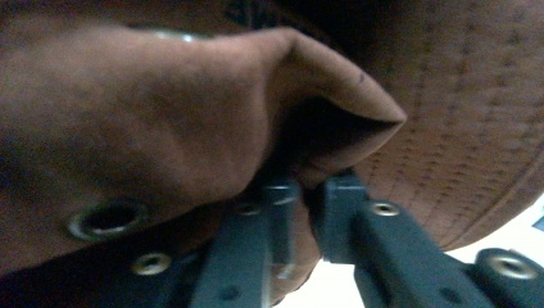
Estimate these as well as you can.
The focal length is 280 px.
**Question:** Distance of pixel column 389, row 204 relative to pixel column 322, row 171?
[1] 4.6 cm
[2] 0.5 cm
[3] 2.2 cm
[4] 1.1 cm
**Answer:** [3] 2.2 cm

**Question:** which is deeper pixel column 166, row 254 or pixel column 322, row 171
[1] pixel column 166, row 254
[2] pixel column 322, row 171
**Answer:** [2] pixel column 322, row 171

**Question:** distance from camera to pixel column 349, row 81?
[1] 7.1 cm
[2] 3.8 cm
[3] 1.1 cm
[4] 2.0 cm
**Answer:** [1] 7.1 cm

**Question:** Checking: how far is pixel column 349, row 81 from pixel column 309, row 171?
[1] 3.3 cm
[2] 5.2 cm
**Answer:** [1] 3.3 cm

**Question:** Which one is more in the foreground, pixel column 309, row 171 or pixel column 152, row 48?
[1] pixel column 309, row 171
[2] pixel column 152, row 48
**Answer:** [2] pixel column 152, row 48

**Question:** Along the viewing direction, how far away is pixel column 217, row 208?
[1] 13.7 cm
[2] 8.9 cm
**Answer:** [2] 8.9 cm

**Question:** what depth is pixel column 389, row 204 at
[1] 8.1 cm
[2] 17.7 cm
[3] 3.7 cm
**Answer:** [1] 8.1 cm

